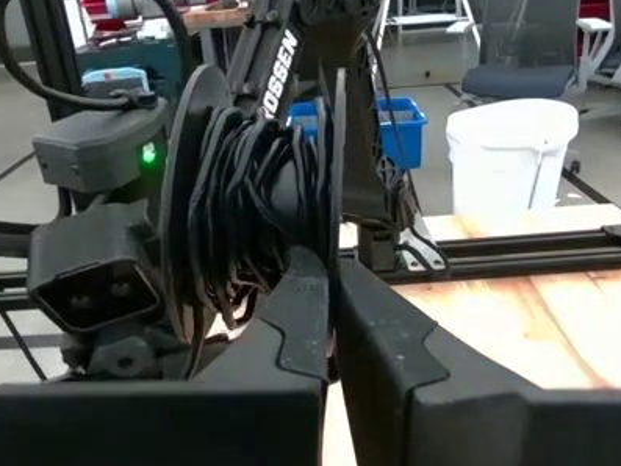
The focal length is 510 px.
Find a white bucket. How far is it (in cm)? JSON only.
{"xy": [510, 138], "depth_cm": 163.6}
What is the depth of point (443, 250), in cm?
70.3
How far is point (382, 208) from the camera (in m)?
0.62
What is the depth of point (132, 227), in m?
0.22
